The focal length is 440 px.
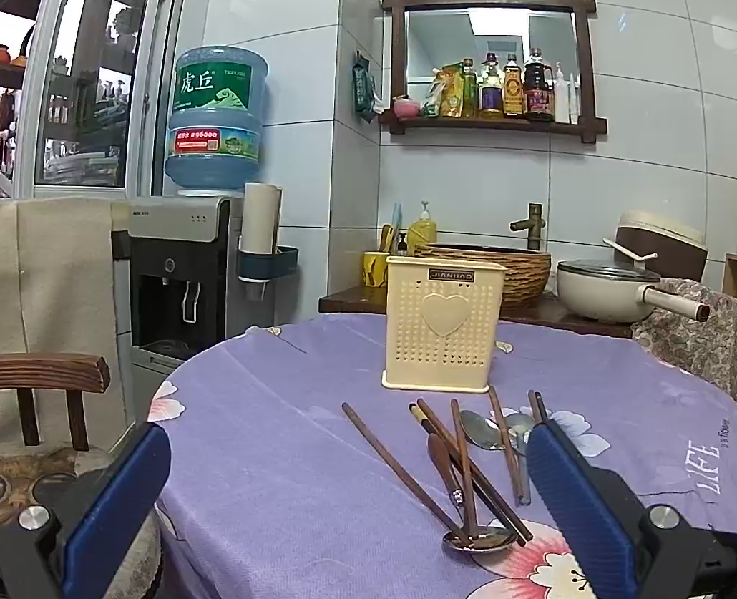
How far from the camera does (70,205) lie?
2.907ft

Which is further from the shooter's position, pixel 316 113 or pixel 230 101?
pixel 316 113

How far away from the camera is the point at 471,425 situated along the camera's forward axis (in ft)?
1.329

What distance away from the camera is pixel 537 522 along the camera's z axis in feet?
0.887

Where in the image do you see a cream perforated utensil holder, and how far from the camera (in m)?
[443, 323], 0.514 m

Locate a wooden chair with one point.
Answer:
(25,399)

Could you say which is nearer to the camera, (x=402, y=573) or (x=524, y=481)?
(x=402, y=573)

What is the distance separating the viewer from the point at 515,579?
21.4cm

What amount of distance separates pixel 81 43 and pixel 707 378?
6.130 ft

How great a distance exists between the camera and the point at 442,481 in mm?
327

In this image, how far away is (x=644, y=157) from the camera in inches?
48.30

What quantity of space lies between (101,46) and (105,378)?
104.1 centimetres

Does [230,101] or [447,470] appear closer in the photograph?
[447,470]

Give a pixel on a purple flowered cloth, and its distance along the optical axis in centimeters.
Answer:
(290, 478), 32.2 centimeters

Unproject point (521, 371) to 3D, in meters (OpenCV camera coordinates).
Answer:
(0.223, 0.103, 0.607)

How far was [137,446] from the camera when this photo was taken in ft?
0.293

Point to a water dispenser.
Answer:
(179,277)

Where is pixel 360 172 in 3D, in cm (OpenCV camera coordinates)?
(-2.2, -40.4, 136.5)

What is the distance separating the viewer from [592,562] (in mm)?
73

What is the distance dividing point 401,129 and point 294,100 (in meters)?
0.446

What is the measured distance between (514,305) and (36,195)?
1.222m
